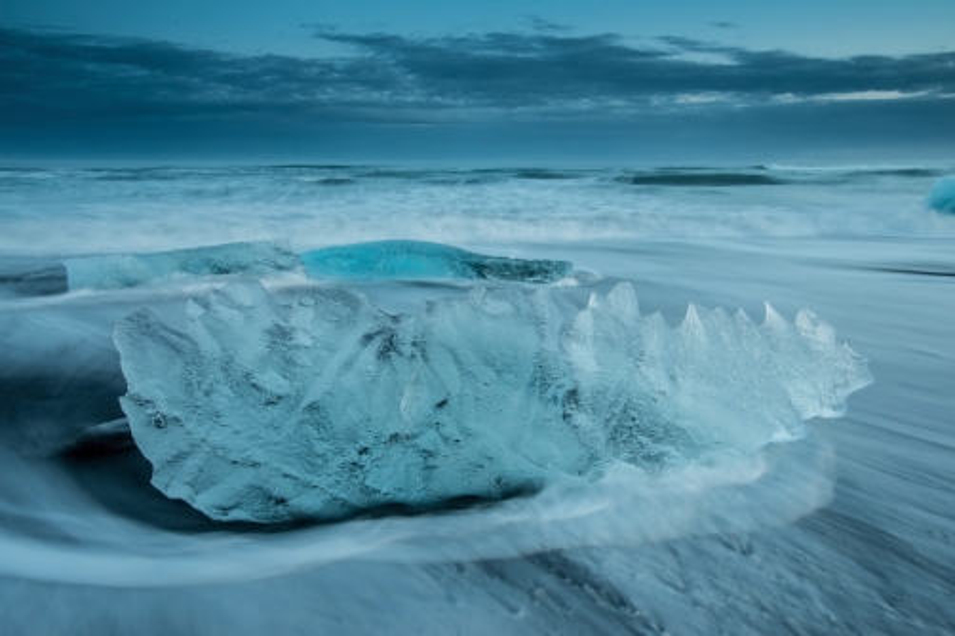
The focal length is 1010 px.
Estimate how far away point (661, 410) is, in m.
2.014
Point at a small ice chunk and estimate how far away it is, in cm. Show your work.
Pixel: (451, 397)
Edge pixels: (126, 408), (868, 374)
Span in pixels = √((868 - 126)² + (408 - 374)²) = 743 px
Physical span ≈ 143.0 cm
Depth = focal length × physical span / span in pixels = 1010 × 143.0 / 743 = 194.4 cm
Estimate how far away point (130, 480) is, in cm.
194.8
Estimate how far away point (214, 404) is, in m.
1.880
